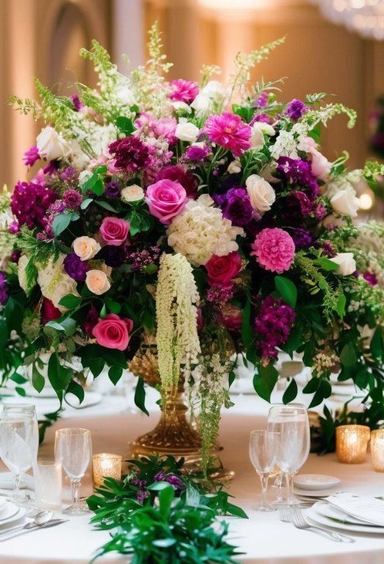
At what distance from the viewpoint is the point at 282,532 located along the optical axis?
2.02m

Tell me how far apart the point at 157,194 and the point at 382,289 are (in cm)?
58

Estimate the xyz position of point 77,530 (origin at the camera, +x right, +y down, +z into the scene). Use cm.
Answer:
(-21, 46, 203)

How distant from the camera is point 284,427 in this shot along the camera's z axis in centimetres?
211

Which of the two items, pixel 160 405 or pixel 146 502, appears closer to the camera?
pixel 146 502

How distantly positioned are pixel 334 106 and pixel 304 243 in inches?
13.2

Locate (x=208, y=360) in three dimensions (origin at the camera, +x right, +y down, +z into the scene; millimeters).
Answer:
(34, 162, 2253)

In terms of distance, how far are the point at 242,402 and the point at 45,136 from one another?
1200 mm

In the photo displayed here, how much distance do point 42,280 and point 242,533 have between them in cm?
68

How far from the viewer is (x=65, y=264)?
226cm

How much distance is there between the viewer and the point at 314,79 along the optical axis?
45.4 feet

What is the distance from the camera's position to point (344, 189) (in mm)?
2431

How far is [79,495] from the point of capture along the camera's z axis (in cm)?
228

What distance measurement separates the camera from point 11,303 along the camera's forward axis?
2.38m

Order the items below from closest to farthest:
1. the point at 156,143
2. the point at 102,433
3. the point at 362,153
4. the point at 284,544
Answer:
the point at 284,544 < the point at 156,143 < the point at 102,433 < the point at 362,153

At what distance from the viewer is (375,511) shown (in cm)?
208

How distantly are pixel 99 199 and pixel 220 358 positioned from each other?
1.37ft

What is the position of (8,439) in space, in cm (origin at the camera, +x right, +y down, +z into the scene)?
(-36, 31, 212)

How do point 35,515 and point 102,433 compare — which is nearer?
point 35,515

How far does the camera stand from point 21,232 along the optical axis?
92.1 inches

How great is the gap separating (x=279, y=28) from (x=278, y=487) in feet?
40.5

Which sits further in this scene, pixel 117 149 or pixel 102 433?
pixel 102 433

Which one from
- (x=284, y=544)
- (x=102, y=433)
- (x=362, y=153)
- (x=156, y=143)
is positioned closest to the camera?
(x=284, y=544)
